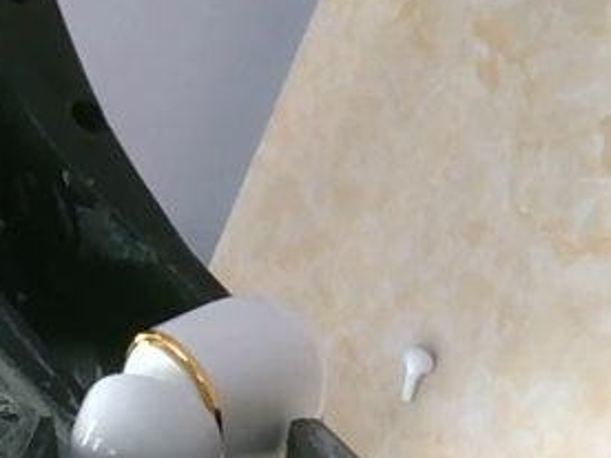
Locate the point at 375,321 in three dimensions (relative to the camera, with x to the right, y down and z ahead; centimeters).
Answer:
(3.9, 5.6, 57.5)

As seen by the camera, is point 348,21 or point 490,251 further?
point 348,21

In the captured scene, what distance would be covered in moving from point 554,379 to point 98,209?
1.048 ft

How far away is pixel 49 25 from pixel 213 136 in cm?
59.4

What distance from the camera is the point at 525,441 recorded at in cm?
46.2

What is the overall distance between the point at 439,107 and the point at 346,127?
92 mm

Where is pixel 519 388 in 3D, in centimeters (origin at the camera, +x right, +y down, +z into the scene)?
(10.2, 7.8, 47.4)

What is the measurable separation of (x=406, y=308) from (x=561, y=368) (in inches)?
4.66

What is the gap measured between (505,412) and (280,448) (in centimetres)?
34.8

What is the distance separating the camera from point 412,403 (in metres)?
0.53

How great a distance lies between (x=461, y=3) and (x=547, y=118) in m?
0.12

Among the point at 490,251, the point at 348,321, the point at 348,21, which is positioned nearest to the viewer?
the point at 490,251

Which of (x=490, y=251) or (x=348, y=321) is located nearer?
(x=490, y=251)

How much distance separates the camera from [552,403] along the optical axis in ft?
1.49

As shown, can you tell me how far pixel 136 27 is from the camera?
73.4 centimetres

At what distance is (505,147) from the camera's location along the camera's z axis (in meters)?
0.52

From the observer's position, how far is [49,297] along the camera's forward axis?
8.14 inches

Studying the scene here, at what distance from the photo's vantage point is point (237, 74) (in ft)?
2.57

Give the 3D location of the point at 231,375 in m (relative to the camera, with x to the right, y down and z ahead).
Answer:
(-0.011, 0.022, 0.139)

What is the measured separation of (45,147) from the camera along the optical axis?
0.19 metres

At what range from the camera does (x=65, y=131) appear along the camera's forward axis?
0.19 metres

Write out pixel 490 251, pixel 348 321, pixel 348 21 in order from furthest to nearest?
1. pixel 348 21
2. pixel 348 321
3. pixel 490 251
